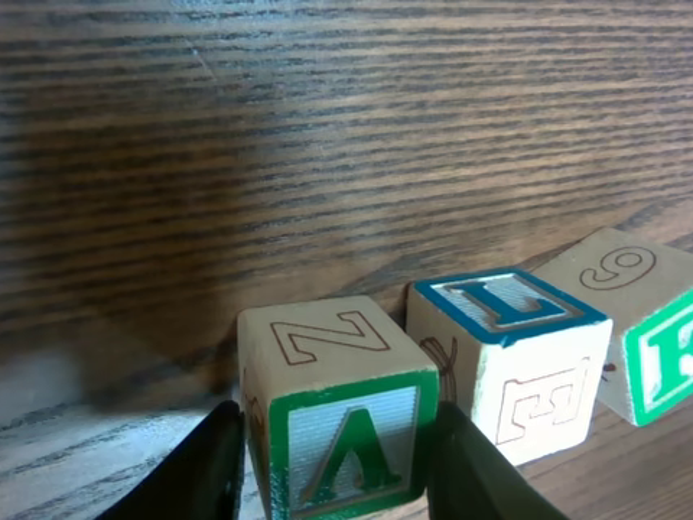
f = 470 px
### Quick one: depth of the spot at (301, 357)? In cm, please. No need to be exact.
Roughly 8 cm

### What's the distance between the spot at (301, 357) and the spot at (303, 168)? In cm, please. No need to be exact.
Roughly 4 cm

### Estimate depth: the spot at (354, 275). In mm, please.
Roughly 102 mm

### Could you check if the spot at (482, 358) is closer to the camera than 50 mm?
No

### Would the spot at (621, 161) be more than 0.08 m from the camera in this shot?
Yes

